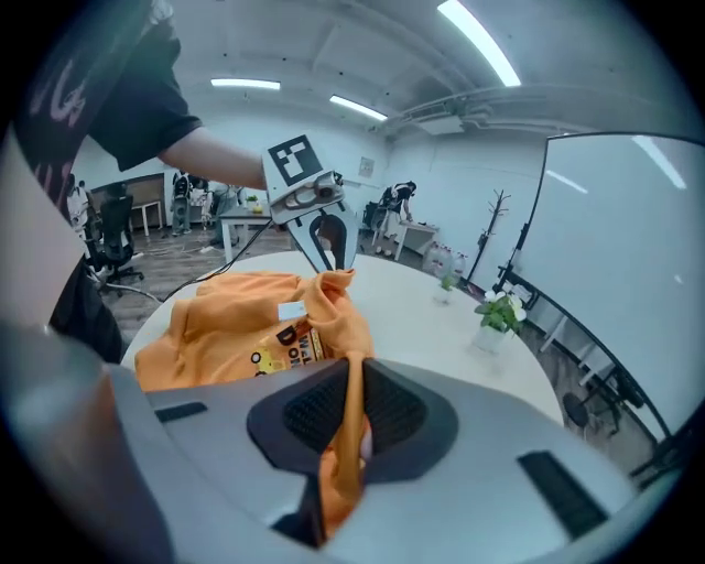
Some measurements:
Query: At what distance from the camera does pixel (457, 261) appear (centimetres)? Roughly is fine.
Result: ~269cm
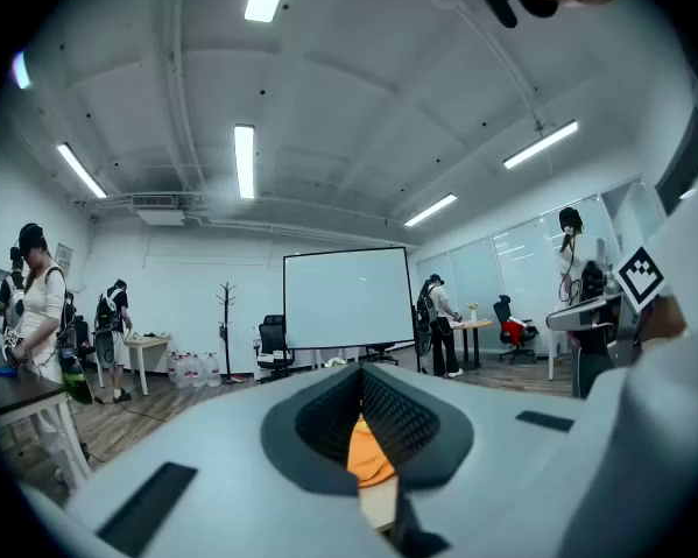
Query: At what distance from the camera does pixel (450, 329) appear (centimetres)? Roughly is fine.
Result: ~221cm
